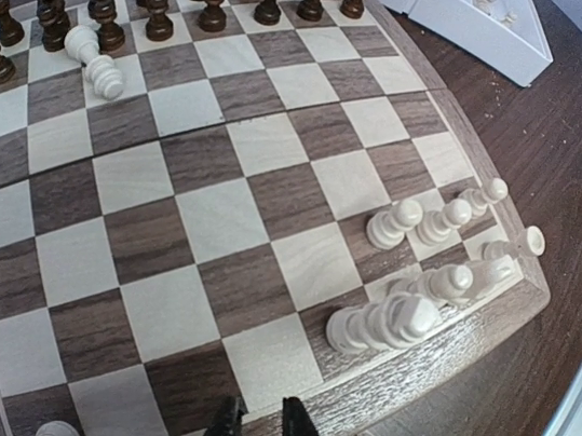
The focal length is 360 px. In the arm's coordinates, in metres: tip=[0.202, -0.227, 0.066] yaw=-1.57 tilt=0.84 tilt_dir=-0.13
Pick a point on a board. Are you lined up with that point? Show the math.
Board: at (154, 248)
Going straight down, the gripper lands at: (251, 402)
Gap right in the image ≈ -0.038 m
Gap up in the image ≈ 0.057 m
Image right, in the arm's axes = (cos(yaw), sin(yaw)) = (cos(-1.57), sin(-1.57)) = (0.001, -1.000)
Image up, in the arm's axes = (-sin(yaw), cos(yaw)) = (1.000, 0.001)
Move = gap right × image right + gap up × image up = -0.038 × (0.001, -1.000) + 0.057 × (1.000, 0.001) = (0.057, 0.038) m
Goal = tip + move = (0.202, -0.227) + (0.057, 0.038) = (0.259, -0.189) m
Distance to move = √(0.057² + 0.038²) = 0.069 m
Lined up (within 0.02 m)? 0.069 ≥ 0.02, so no
